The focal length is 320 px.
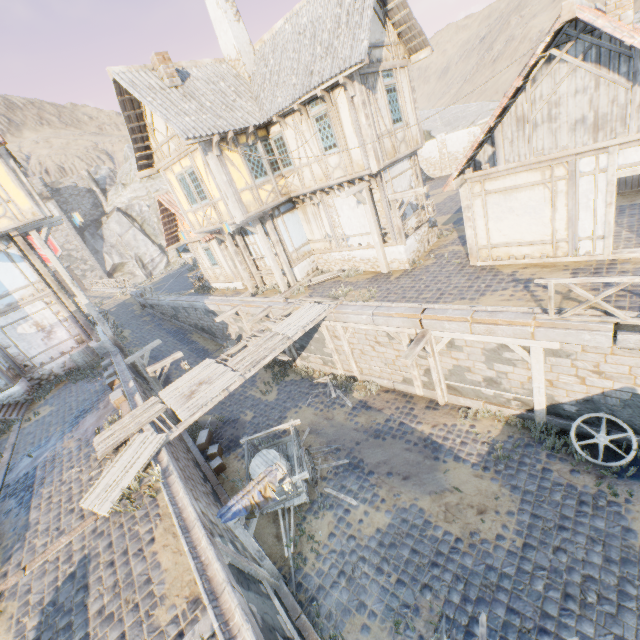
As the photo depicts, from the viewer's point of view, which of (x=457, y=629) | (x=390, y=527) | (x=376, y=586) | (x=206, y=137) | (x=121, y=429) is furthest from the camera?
(x=206, y=137)

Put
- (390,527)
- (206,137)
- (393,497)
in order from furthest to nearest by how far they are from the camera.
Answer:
(206,137) > (393,497) > (390,527)

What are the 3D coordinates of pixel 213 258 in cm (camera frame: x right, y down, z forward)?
(-652, -376, 1958)

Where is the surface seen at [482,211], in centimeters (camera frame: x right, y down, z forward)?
(524, -350, 1032)

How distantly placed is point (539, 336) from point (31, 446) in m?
16.2

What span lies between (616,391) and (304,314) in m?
9.06

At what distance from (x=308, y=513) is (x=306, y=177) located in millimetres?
12211

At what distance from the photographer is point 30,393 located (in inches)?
588

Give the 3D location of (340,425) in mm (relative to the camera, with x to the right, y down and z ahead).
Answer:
(741, 3815, 11570)

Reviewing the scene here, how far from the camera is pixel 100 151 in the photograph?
74.6 m

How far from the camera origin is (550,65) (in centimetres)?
755

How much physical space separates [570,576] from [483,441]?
10.9 feet

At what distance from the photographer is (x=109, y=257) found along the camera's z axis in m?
46.5

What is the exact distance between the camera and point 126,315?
27844mm

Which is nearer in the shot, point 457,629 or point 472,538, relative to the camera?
point 457,629

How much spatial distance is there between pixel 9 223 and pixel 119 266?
37.1m

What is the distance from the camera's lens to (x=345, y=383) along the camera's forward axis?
43.4 ft

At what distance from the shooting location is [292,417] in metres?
12.8

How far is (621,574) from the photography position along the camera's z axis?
5969 mm

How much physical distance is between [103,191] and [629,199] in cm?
5898

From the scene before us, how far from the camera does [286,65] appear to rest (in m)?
12.1

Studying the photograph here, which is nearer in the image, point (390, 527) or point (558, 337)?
point (558, 337)

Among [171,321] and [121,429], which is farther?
[171,321]
